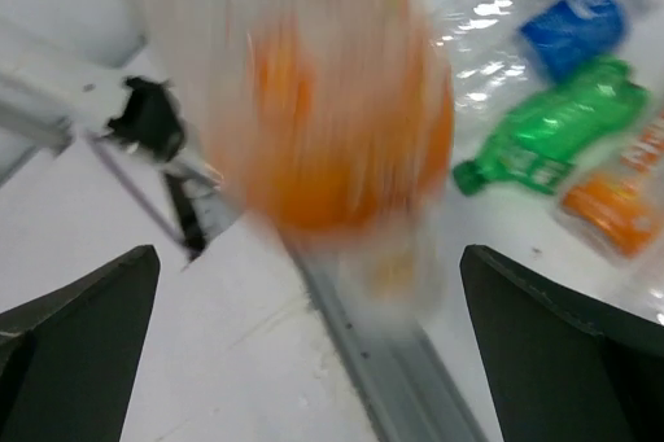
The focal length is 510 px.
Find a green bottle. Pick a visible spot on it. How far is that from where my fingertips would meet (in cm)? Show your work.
Where the fingertips would meet: at (308, 257), depth ≈ 14.9 cm
Green bottle: at (532, 148), depth ≈ 40.0 cm
Forward = object depth - fingertip depth = 40.0 - 14.9 = 25.1 cm
Right of the fingertips ≈ 17.3 cm
Down from the fingertips ≈ -4.6 cm
Straight-line distance = √(forward² + right² + down²) = √(25.1² + 17.3² + (-4.6)²) = 30.8 cm
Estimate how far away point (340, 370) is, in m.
0.47
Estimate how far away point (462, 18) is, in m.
0.54
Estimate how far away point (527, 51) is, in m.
0.44
